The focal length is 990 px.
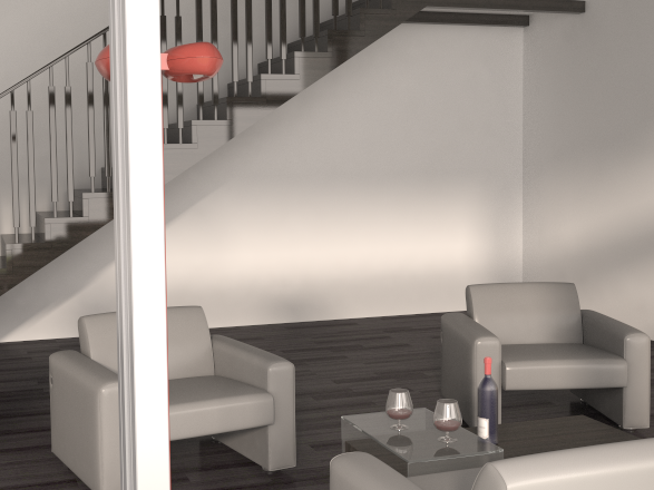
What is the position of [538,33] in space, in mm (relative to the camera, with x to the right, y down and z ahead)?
(1960, -1959, 9201)

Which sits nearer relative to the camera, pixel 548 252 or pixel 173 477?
pixel 173 477

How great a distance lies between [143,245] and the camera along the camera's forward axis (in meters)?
1.58

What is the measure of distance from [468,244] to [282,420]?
5157 millimetres

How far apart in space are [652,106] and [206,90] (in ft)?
11.9

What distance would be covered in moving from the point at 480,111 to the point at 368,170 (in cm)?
128

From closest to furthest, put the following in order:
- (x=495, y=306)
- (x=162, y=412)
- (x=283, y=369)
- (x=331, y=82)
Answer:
(x=162, y=412), (x=283, y=369), (x=495, y=306), (x=331, y=82)

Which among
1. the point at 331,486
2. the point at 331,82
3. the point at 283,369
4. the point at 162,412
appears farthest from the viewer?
the point at 331,82

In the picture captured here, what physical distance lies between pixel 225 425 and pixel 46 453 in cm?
117

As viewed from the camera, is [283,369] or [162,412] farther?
[283,369]

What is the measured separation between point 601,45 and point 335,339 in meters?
3.32

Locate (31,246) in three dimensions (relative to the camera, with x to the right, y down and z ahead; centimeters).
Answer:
(-213, 1, 704)

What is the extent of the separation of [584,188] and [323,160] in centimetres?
228

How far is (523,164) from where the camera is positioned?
31.3ft

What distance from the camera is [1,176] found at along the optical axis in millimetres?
7882

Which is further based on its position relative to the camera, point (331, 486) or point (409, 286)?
point (409, 286)

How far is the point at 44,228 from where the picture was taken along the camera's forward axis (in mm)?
7136

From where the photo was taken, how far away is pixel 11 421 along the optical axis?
556 centimetres

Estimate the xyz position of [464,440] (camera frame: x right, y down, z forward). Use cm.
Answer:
(54, 77, 394)

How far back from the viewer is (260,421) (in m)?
4.44

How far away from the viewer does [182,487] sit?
4.44m

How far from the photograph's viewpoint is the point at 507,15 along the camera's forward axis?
30.4 feet

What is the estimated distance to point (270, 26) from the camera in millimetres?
7552
